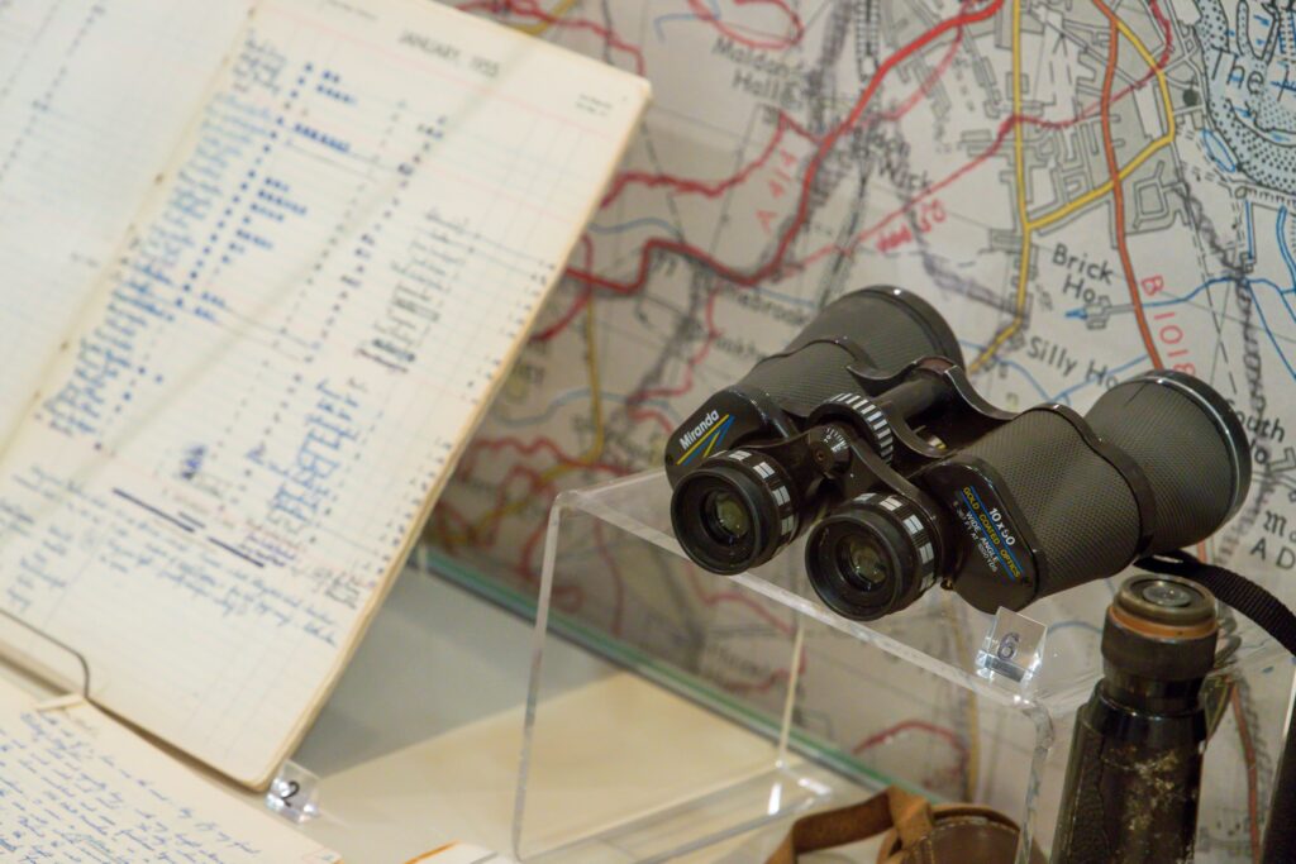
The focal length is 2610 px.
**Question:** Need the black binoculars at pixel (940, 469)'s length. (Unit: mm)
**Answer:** End to end, the black binoculars at pixel (940, 469) spans about 184 millimeters.

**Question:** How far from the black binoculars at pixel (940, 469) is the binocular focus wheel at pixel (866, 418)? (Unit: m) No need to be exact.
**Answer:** The distance of the binocular focus wheel at pixel (866, 418) from the black binoculars at pixel (940, 469) is about 0.03 meters.

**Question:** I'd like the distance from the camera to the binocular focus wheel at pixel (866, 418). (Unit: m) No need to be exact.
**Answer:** The binocular focus wheel at pixel (866, 418) lies at roughly 0.82 meters from the camera.

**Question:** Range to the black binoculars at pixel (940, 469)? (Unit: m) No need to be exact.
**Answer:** From the viewpoint of this photo, the black binoculars at pixel (940, 469) is 0.80 meters away.

